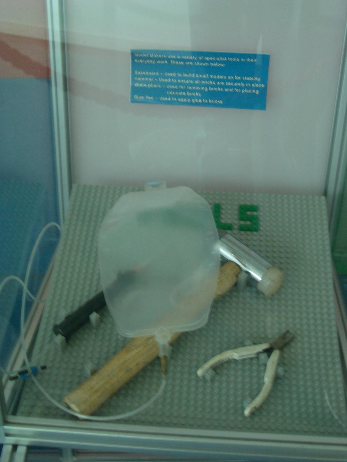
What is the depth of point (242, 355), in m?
0.683
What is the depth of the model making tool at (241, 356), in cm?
69.0
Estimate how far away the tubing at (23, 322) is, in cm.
71.7
